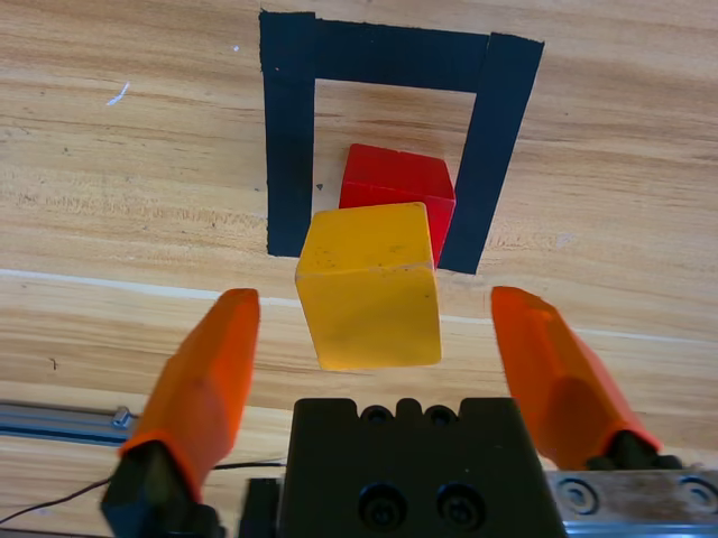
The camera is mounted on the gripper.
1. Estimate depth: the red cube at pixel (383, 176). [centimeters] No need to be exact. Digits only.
16
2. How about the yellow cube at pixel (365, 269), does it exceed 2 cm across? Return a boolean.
true
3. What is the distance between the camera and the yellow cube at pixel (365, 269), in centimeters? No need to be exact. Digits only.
12
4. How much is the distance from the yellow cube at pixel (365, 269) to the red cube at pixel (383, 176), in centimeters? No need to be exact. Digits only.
5
